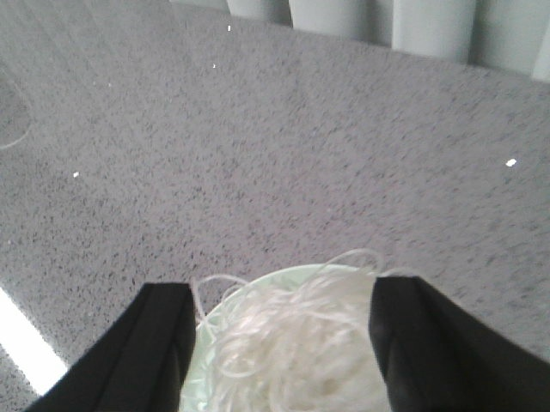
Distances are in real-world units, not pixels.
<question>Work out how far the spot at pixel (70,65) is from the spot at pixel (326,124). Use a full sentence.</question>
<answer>Measured in 3D, the distance from the spot at pixel (70,65) to the spot at pixel (326,124) is 393 millimetres.</answer>
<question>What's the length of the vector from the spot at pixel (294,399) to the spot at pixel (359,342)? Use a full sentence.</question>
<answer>A string stretched from the spot at pixel (294,399) to the spot at pixel (359,342) would measure 41 millimetres.</answer>
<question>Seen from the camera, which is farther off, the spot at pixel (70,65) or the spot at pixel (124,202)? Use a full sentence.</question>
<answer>Given the spot at pixel (70,65) and the spot at pixel (124,202), the farther one from the lens is the spot at pixel (70,65).</answer>
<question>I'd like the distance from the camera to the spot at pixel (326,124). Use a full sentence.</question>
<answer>From the viewpoint of this photo, the spot at pixel (326,124) is 403 millimetres away.</answer>
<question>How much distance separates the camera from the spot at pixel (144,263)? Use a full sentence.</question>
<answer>In camera coordinates, the spot at pixel (144,263) has a depth of 346 millimetres.</answer>
